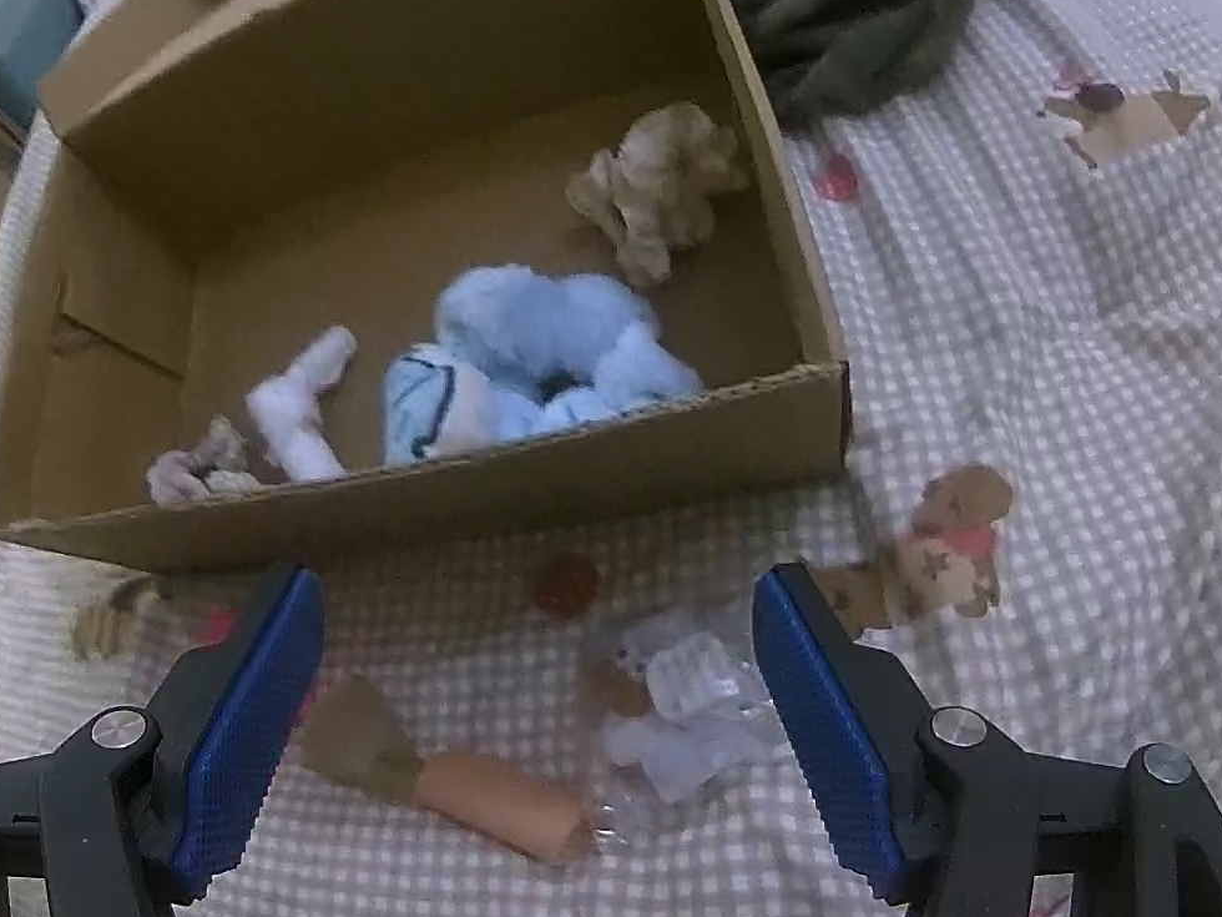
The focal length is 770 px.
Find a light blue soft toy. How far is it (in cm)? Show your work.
Location: (533, 356)
Endpoints: (384, 382), (655, 317)
Span in pixels = sqrt((655 - 384)^2 + (382 - 317)^2) = 279 px
Actual span ≈ 8.9 cm
Distance from the camera = focal length * actual span / span in pixels = 770 * 8.9 / 279 = 24.6 cm
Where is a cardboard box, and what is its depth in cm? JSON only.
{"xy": [359, 91], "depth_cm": 29.7}
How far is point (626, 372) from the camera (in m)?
0.23
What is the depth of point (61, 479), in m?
0.27
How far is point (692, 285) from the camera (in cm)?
26.6
